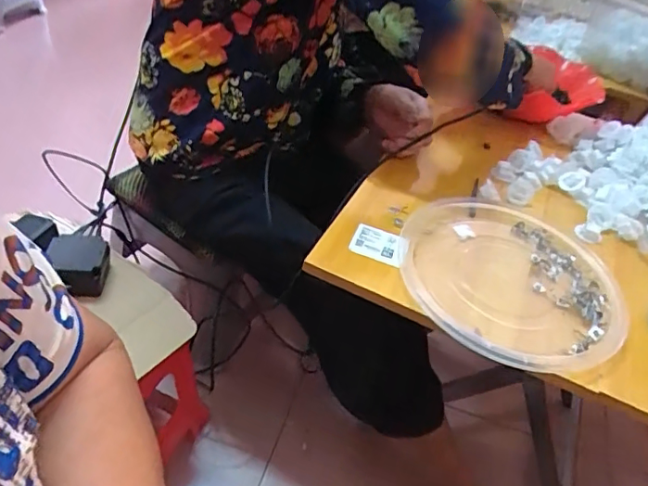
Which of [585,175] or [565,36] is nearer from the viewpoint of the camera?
[585,175]

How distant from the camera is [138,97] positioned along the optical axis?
716 mm

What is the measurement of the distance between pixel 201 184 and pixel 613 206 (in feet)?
1.787

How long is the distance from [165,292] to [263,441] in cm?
34.1

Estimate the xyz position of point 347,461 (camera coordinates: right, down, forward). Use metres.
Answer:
(0.038, 0.355, 0.860)

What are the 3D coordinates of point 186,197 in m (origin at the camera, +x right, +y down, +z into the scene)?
(-0.194, -0.065, 0.748)

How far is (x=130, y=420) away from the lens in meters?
0.323

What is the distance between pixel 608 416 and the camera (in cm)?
94.3

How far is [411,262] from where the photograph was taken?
0.545 metres

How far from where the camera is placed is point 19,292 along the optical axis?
275mm

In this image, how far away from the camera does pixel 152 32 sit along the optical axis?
673 mm

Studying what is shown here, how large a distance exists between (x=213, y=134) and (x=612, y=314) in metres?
0.511

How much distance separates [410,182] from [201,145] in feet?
0.990

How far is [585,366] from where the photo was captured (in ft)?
1.603

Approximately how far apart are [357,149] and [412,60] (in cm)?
23.3

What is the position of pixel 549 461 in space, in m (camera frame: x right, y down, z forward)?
(0.342, 0.331, 0.802)

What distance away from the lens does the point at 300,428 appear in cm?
91.5

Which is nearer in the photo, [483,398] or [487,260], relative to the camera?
[487,260]

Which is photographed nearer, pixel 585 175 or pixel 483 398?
pixel 585 175

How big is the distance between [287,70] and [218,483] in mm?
660

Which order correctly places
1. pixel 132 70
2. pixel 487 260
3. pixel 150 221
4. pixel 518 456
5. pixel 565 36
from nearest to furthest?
pixel 487 260, pixel 150 221, pixel 518 456, pixel 565 36, pixel 132 70

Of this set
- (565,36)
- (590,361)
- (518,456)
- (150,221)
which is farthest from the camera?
(565,36)

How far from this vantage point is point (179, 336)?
2.460ft
